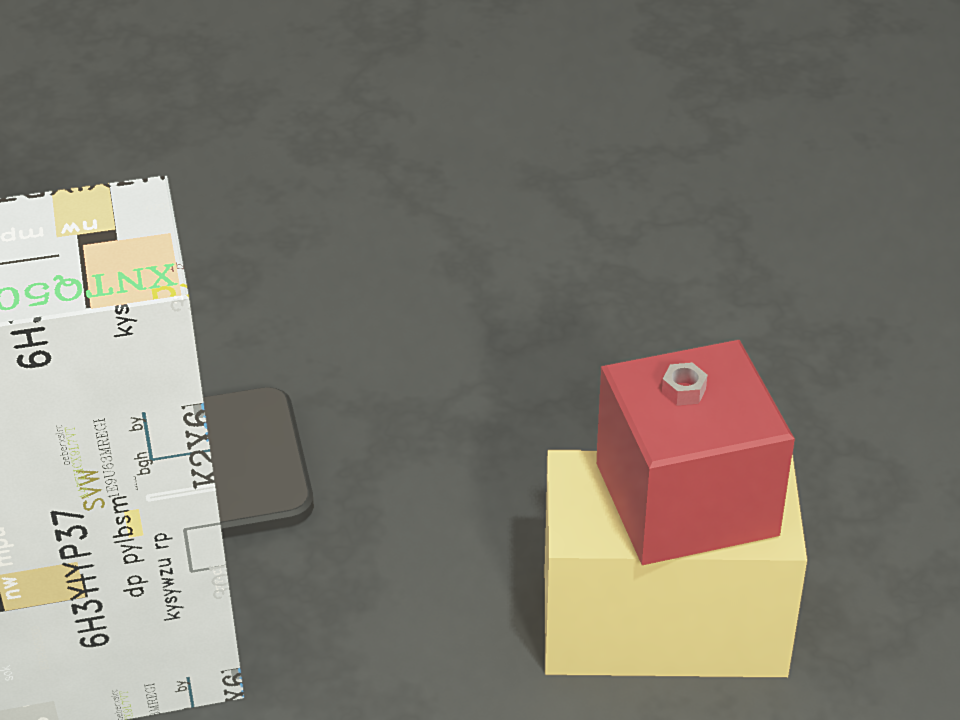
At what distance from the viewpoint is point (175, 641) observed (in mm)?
666

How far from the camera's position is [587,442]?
788 mm

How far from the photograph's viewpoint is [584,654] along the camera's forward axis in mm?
694

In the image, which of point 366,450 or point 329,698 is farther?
point 366,450

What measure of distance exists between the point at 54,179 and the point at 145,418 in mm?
350

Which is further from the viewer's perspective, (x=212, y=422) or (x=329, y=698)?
(x=212, y=422)

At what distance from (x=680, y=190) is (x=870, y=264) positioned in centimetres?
9.6

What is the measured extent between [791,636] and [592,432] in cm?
14.1

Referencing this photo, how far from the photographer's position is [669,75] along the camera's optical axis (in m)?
0.97

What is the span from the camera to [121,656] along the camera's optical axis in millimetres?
665

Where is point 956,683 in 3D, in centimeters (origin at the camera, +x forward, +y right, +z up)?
(69.9, 16.9, -11.5)

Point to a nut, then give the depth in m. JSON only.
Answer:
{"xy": [684, 376], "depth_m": 0.648}

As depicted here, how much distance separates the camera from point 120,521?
62.2 centimetres

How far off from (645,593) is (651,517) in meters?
0.04

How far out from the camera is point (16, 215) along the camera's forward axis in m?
0.59

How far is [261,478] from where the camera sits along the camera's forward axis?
0.76 m

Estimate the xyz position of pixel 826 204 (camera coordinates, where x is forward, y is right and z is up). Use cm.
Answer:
(90.0, 15.8, 7.1)

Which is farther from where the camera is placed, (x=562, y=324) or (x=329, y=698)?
(x=562, y=324)
